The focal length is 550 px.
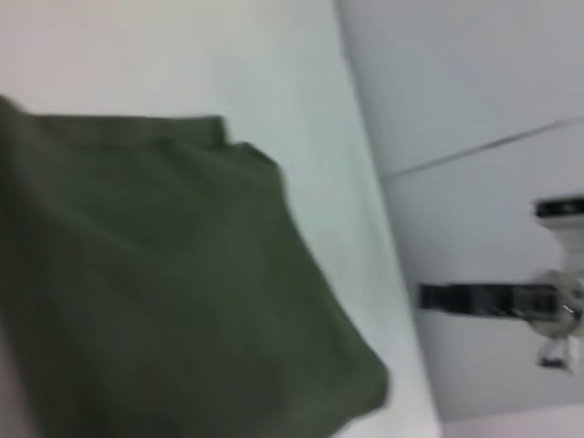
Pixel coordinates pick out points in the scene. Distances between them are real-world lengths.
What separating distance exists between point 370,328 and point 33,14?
0.466 m

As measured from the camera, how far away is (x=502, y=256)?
2.610 feet

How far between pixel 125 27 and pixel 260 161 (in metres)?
0.141

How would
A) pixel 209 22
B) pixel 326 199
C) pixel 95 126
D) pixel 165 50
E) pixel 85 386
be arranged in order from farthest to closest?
pixel 326 199 > pixel 209 22 > pixel 165 50 > pixel 95 126 > pixel 85 386

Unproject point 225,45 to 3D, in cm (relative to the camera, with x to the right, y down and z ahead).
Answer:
(-5.1, -15.0, 47.2)

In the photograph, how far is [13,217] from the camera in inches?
8.76

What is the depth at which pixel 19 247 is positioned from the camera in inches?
8.69

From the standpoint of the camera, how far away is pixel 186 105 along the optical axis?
38.5 cm

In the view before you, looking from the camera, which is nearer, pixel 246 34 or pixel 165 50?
pixel 165 50

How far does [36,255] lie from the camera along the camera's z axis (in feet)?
0.737

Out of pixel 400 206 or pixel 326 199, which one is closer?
pixel 326 199

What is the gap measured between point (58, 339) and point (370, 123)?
0.711 m

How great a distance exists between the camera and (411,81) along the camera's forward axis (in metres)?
0.843

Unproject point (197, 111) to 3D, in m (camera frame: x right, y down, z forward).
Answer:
(-0.063, -0.079, 0.397)

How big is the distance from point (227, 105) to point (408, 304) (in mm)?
501

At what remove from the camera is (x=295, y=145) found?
0.559 m

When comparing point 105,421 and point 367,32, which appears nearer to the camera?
point 105,421

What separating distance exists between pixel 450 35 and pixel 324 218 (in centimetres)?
41.0

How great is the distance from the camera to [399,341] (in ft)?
2.351

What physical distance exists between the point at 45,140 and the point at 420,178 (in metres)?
0.664

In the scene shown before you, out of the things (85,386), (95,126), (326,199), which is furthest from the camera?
(326,199)

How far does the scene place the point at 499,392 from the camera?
804 mm

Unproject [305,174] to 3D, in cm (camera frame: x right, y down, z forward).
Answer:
(2.0, -4.9, 56.4)
